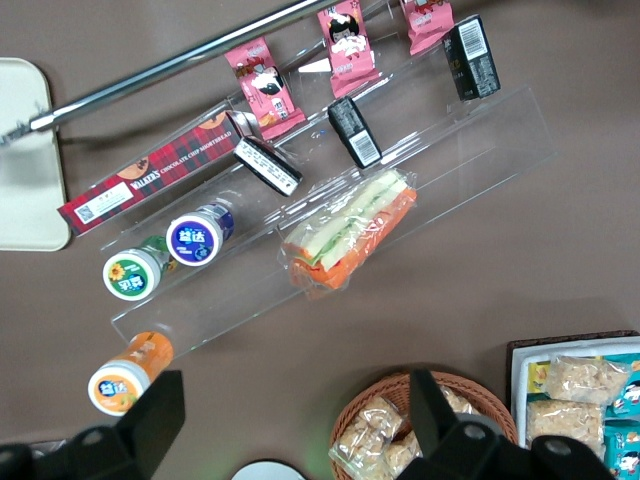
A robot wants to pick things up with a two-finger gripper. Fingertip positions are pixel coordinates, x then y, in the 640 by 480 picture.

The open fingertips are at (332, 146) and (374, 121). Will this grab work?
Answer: Yes

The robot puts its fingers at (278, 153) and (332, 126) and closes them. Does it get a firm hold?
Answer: No

